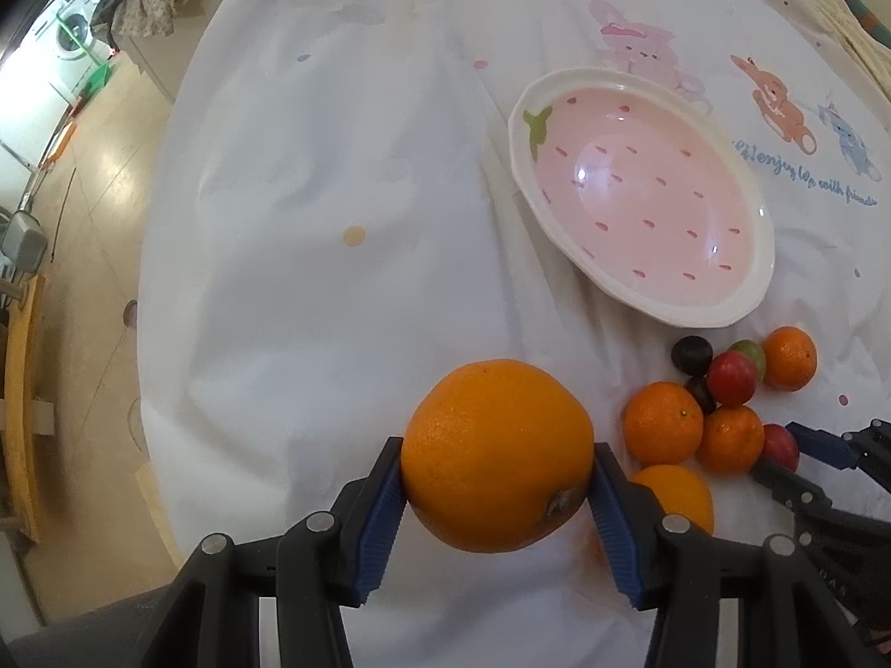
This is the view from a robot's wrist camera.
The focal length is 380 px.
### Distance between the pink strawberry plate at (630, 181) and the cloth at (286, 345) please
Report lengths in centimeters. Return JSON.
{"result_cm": 23.0}

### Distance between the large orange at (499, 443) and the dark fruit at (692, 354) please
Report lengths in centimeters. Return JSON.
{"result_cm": 15.4}

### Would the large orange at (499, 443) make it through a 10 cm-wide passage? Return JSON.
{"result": true}

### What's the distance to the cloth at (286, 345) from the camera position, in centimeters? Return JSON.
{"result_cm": 15.9}

